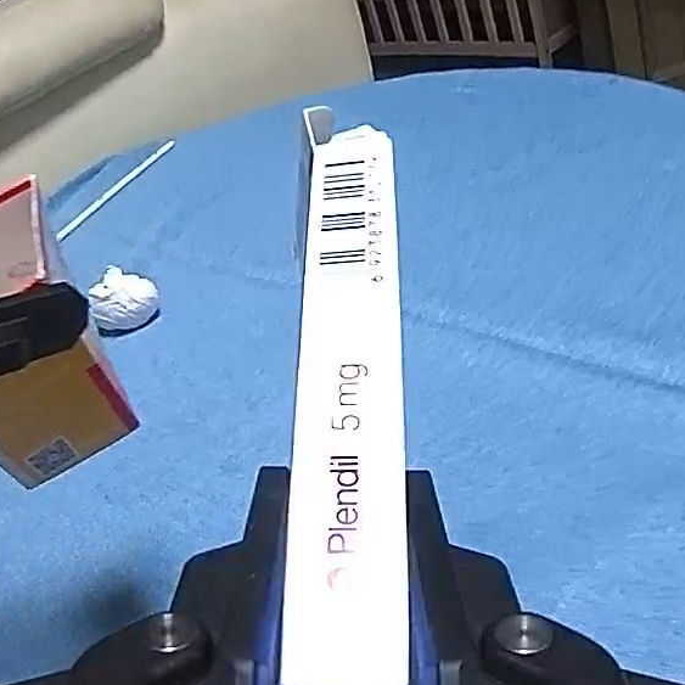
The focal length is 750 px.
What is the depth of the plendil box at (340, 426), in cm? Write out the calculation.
Real size ≈ 1.6 cm
Edge pixels: (293, 424), (404, 429)
Size in the image = √((404 − 293)² + (429 − 424)²) = 111 px
Distance from the camera = focal length × real size ÷ size in the image = 750 × 1.6 ÷ 111 = 10.8 cm
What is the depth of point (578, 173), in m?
0.58
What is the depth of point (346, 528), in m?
0.10
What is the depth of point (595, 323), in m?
0.42
